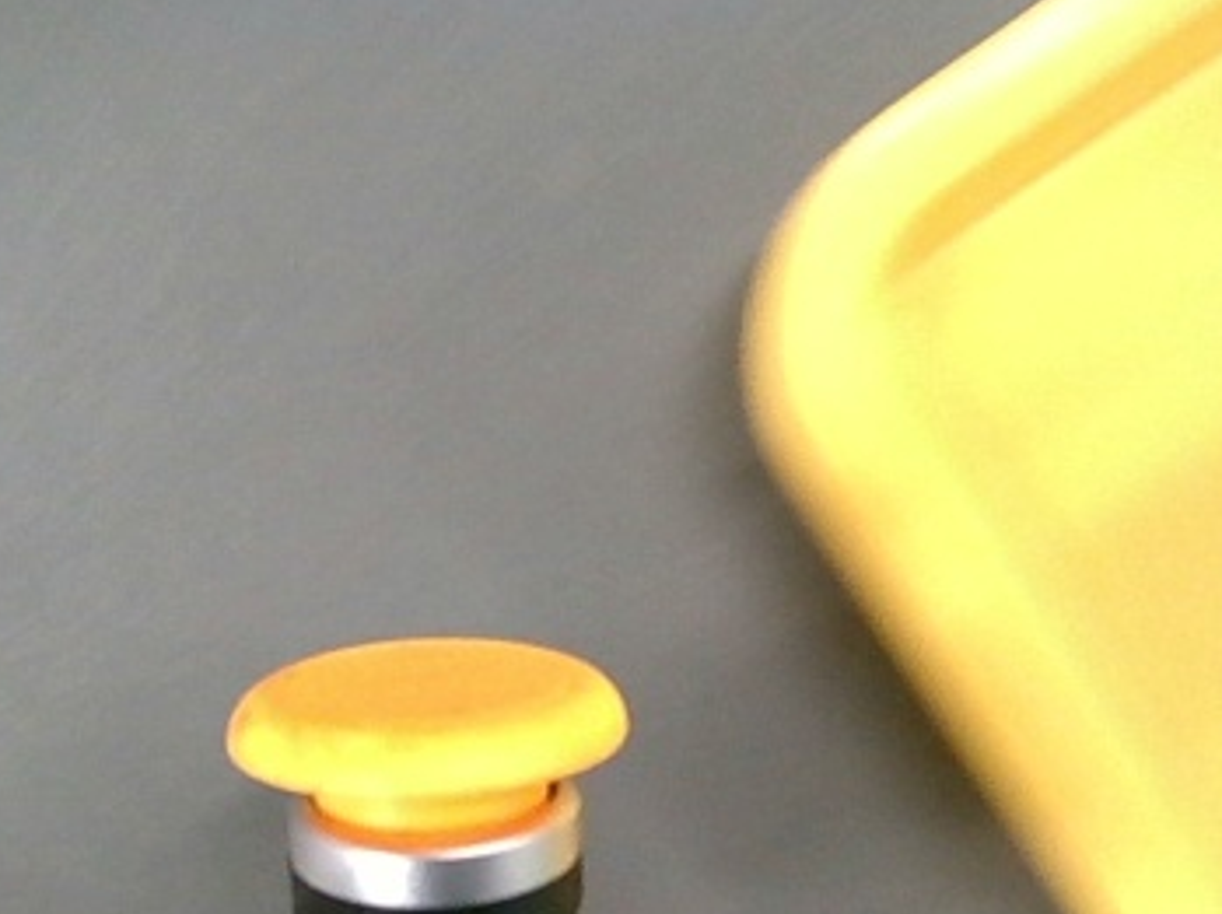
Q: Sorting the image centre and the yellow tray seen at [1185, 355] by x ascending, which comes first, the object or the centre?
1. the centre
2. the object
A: 1
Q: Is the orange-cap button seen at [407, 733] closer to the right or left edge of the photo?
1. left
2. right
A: 1
